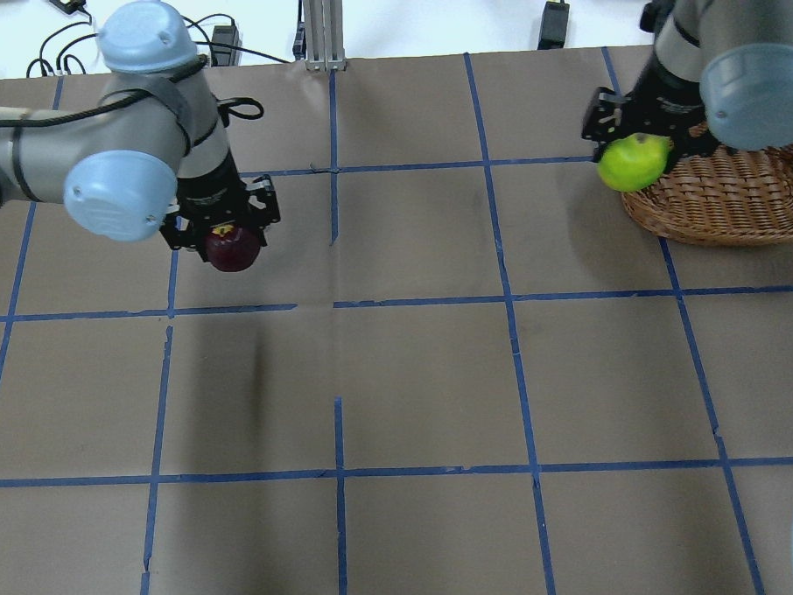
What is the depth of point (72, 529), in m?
0.77
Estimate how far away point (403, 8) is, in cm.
123.0
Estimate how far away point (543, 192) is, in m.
0.94
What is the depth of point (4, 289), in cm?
92.6
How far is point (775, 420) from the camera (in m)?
0.79
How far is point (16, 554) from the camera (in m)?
0.77
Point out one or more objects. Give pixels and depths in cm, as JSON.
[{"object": "aluminium frame post", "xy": [324, 19], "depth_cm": 97.4}, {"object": "black power adapter", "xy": [555, 19], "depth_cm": 116.9}]
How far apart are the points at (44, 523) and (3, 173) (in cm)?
49.1
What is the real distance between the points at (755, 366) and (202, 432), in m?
0.74
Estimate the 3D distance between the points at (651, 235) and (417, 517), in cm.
53.8
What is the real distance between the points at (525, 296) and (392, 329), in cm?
19.7
